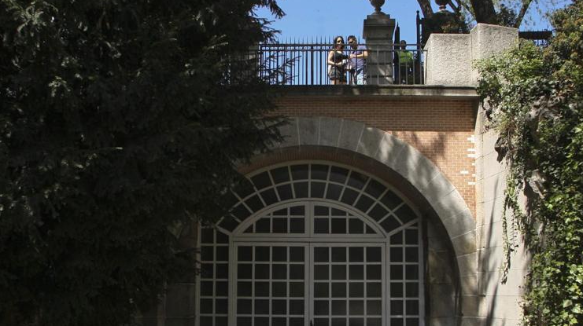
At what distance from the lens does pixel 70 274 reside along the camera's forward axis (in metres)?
5.66

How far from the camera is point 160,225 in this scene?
5.86 meters

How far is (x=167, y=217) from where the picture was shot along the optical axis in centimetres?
593

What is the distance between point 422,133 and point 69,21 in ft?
21.0

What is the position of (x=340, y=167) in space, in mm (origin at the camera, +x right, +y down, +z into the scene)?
(766, 76, 11460)

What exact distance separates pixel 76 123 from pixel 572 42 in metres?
5.36

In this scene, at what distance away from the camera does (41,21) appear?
513cm

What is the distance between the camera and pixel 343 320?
36.8 ft

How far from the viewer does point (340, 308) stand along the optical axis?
11.2m

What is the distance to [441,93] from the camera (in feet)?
34.6

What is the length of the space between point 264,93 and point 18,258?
8.30 feet

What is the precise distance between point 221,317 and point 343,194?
271 cm

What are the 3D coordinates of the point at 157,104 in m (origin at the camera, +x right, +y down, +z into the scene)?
(-1.01, -0.44, 5.57)

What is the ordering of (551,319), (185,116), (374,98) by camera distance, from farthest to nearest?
1. (374,98)
2. (551,319)
3. (185,116)

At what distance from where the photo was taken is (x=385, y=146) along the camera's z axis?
10.7 metres

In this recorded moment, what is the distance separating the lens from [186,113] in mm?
5984

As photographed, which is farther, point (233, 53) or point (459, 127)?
point (459, 127)

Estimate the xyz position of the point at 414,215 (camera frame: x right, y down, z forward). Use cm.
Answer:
(192, 83, 1139)

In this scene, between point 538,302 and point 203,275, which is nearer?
point 538,302

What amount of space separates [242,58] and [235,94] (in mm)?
890

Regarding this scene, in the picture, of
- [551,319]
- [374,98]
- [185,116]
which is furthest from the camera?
[374,98]

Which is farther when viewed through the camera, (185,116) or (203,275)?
(203,275)

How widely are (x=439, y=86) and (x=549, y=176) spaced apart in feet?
10.7
